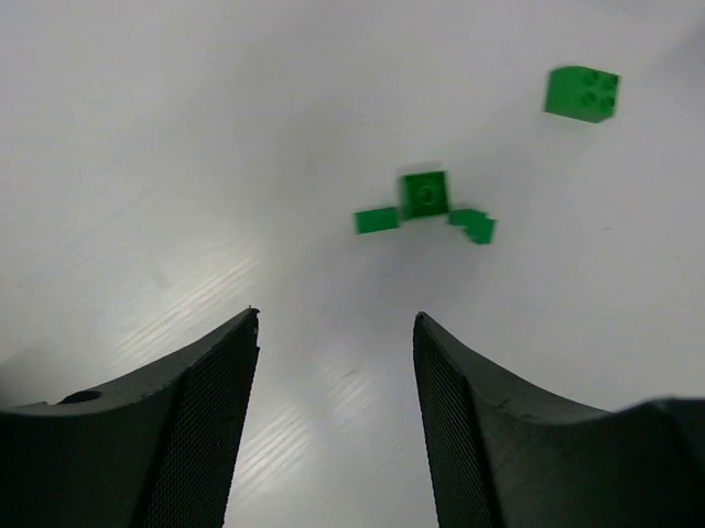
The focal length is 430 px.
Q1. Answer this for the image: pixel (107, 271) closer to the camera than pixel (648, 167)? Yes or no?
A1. yes

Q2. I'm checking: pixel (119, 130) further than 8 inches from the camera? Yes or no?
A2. yes

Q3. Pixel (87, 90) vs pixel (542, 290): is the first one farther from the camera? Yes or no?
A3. no

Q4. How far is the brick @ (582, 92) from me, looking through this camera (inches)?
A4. roughly 12.5 inches

